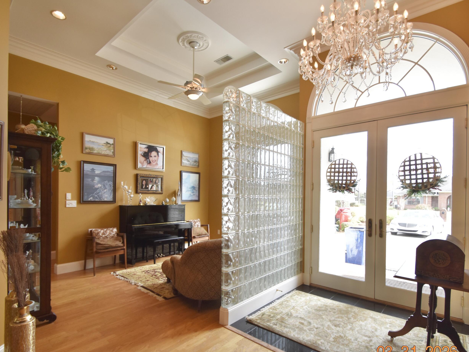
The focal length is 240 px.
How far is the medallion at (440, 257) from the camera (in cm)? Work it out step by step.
Edge pixels: (429, 258), (450, 258)
Physical size ≈ 17.8 cm
Apparent size = 450 - 429 = 21 px
Depth = focal length * physical size / apparent size = 240 * 17.8 / 21 = 203.4 cm
